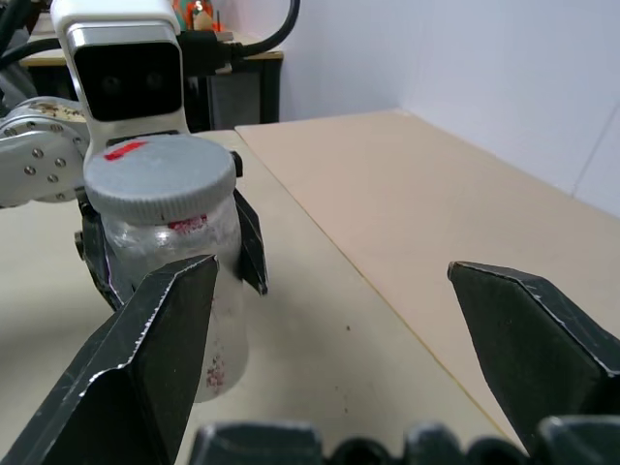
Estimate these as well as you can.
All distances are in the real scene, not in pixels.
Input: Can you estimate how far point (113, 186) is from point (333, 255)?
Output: 12.2 inches
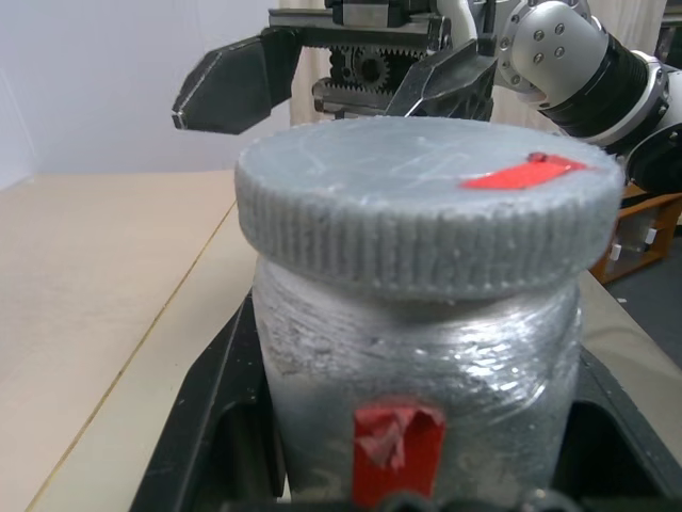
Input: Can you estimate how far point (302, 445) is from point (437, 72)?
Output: 4.0 inches
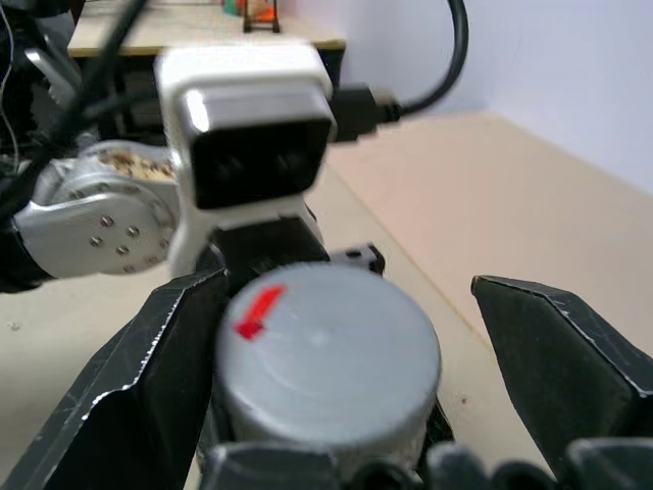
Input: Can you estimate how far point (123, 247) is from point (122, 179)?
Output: 1.3 inches
